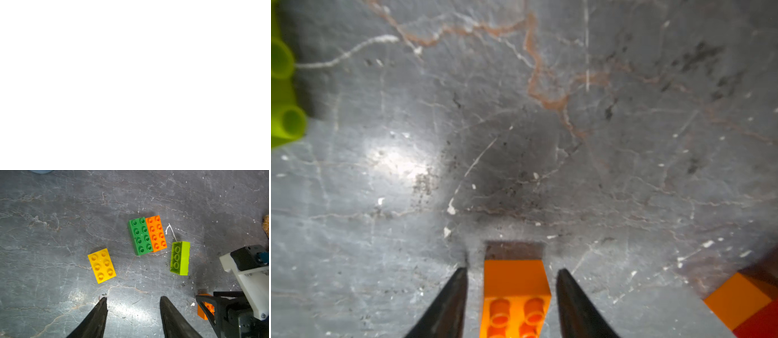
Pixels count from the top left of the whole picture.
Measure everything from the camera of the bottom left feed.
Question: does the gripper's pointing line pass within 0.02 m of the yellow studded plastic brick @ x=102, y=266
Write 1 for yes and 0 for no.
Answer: 0

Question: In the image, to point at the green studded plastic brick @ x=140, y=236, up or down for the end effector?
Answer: Up.

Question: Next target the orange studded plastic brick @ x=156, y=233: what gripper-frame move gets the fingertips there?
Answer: 0.044 m to the right, 0.032 m up, 0.117 m forward.

